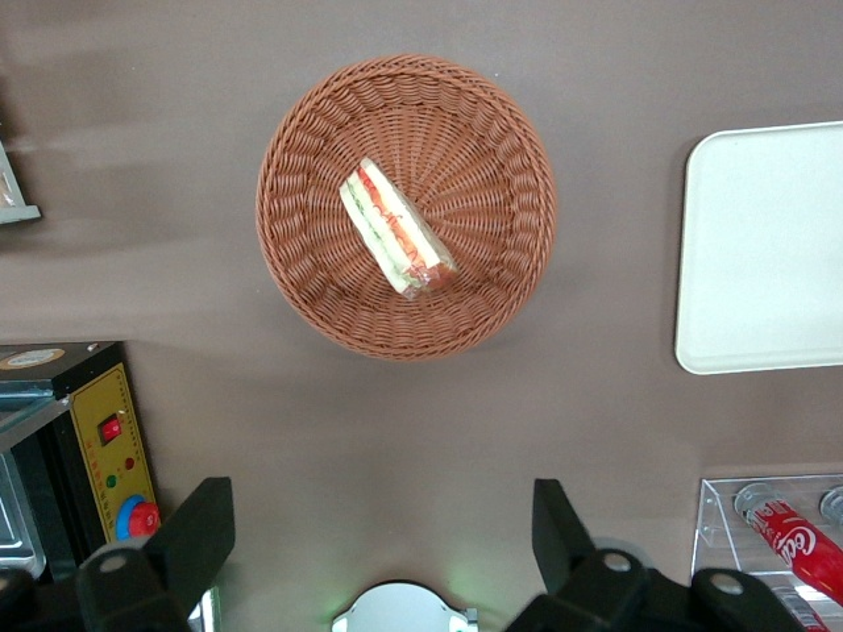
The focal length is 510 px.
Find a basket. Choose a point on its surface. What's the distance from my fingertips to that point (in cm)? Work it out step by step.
Where the fingertips would meet: pixel (387, 486), depth ≈ 16.3 cm
Basket: pixel (443, 132), depth ≈ 51.3 cm
Ahead = object depth - fingertip depth = 51.3 - 16.3 = 35.0 cm
Right of the fingertips ≈ 3.0 cm
Down from the fingertips ≈ -24.4 cm
Distance = √(ahead² + right² + down²) = √(35.0² + 3.0² + (-24.4)²) = 42.8 cm
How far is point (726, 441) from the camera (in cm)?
62.4
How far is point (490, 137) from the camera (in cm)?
50.6
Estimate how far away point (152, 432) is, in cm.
63.8
